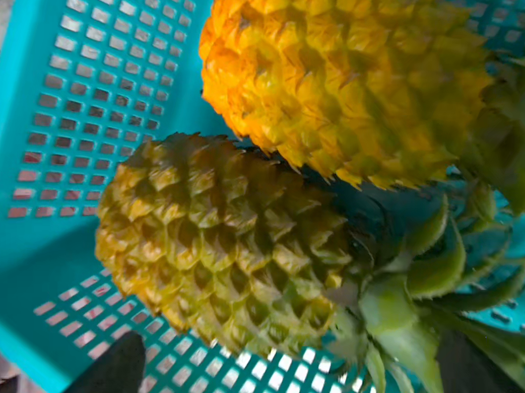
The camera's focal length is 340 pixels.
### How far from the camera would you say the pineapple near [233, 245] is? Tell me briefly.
That's 15.0 centimetres.

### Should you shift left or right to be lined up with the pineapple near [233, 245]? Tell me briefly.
The answer is left.

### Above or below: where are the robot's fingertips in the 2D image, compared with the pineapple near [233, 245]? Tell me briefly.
In the 2D image, the robot's fingertips are below the pineapple near [233, 245].

